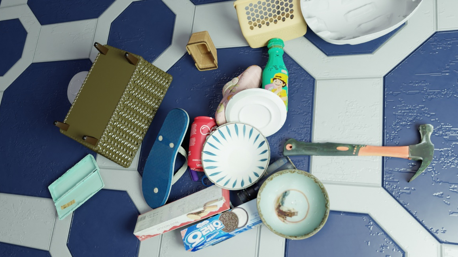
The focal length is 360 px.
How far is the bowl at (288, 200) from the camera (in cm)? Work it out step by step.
Endpoints: (256, 204), (329, 204)
Physical size: about 17.2 cm
Size in the image = 329 - 256 = 73 px
Distance from the camera = focal length * physical size / size in the image = 360 * 17.2 / 73 = 84.8 cm
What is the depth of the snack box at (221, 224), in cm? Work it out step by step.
Endpoints: (183, 243), (258, 212)
Physical size: about 20.7 cm
Size in the image = sqrt((258 - 183)^2 + (243 - 212)^2) = 81 px
Distance from the camera = focal length * physical size / size in the image = 360 * 20.7 / 81 = 92.0 cm
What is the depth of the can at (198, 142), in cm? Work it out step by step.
Endpoints: (206, 116), (190, 169)
Physical size: about 15.3 cm
Size in the image = sqrt((206 - 190)^2 + (169 - 116)^2) = 55 px
Distance from the camera = focal length * physical size / size in the image = 360 * 15.3 / 55 = 100.1 cm
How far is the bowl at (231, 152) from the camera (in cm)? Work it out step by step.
Endpoints: (201, 157), (270, 156)
Physical size: about 17.8 cm
Size in the image = sqrt((270 - 201)^2 + (157 - 156)^2) = 69 px
Distance from the camera = focal length * physical size / size in the image = 360 * 17.8 / 69 = 92.9 cm
